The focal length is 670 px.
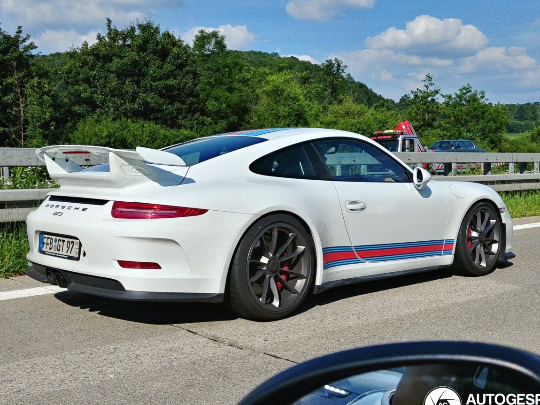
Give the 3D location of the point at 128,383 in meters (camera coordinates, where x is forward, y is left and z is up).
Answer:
(3.31, 0.71, -0.90)

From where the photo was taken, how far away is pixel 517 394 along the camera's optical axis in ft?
3.22

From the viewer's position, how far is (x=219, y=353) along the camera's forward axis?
3817 mm

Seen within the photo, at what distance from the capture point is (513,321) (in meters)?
4.57

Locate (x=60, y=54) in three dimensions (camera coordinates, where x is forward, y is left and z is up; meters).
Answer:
(72.82, 22.90, 16.20)

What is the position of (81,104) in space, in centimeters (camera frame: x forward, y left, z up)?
(6253, 1773, 918)

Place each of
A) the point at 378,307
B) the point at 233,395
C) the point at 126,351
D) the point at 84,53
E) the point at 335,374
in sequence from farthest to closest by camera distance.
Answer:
the point at 84,53
the point at 378,307
the point at 126,351
the point at 233,395
the point at 335,374

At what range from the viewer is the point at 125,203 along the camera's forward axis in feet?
13.7

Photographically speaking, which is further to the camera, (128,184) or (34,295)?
(34,295)

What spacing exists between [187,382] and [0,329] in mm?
1653

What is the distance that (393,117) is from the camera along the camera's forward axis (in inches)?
3050

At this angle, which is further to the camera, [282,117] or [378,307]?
[282,117]

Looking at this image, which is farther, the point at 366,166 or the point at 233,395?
the point at 366,166

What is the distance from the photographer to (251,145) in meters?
4.83

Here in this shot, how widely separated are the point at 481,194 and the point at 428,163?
511cm

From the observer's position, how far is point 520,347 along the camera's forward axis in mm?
3865

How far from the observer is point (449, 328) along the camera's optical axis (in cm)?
435

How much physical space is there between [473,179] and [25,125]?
43.5 meters

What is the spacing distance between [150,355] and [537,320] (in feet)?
8.77

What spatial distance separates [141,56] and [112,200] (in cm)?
6224

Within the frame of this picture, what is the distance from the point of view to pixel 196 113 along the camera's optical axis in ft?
209

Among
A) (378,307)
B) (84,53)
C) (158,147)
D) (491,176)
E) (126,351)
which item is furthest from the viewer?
(84,53)

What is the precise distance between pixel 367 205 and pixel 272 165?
867 millimetres
